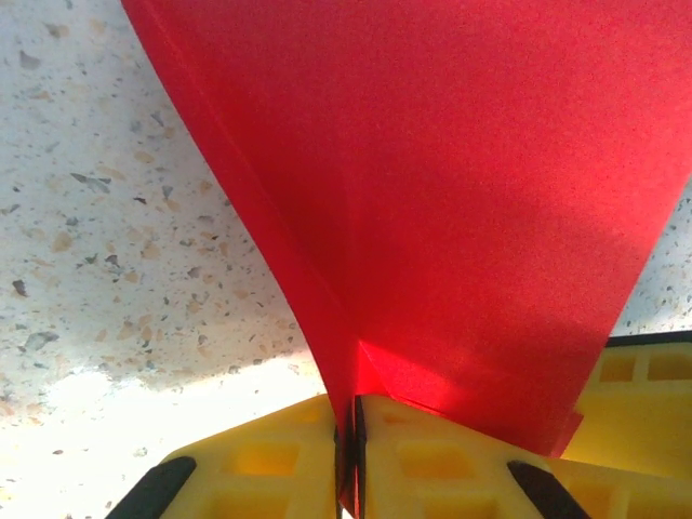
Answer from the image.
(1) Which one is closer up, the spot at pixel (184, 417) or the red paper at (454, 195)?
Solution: red paper at (454, 195)
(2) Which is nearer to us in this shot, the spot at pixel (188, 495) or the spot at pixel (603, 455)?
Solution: spot at pixel (188, 495)
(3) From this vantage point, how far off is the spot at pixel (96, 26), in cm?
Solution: 7.6
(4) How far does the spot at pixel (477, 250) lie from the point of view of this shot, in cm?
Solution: 8.7
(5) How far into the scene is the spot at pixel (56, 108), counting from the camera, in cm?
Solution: 7.8
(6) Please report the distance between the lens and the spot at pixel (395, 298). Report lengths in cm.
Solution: 9.7
